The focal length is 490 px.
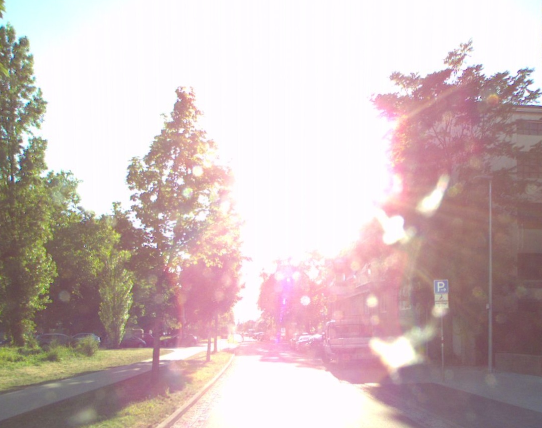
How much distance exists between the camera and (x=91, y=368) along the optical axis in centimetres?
1827

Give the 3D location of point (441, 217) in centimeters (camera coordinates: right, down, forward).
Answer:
(685, 22, 1993)

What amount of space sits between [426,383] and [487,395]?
3147mm

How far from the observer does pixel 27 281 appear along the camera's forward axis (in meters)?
31.6

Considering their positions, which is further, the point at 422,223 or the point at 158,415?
the point at 422,223

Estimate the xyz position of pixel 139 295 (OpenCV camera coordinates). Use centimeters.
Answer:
(-1782, 1103, 6542)

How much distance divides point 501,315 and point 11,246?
2911 cm

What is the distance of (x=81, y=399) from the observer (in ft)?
31.6

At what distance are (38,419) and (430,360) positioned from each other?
19482 millimetres

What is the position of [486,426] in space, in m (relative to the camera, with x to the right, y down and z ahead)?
(3.45, 3.31, 7.19)

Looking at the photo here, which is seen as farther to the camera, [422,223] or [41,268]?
[41,268]

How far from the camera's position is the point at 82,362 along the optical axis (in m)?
20.0

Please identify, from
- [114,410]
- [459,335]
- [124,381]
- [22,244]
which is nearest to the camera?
[114,410]

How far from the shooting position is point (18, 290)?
104 feet

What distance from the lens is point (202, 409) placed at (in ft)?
29.6

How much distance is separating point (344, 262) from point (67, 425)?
38.1 metres

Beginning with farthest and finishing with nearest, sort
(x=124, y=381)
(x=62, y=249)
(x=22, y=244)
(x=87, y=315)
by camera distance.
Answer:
(x=87, y=315) > (x=62, y=249) > (x=22, y=244) > (x=124, y=381)

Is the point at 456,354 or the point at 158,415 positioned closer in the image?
the point at 158,415

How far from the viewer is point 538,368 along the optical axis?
15098 mm

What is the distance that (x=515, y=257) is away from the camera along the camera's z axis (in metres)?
27.0

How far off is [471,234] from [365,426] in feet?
43.1

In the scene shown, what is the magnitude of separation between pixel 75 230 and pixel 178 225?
44.7 meters

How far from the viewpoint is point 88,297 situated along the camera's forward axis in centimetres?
5529
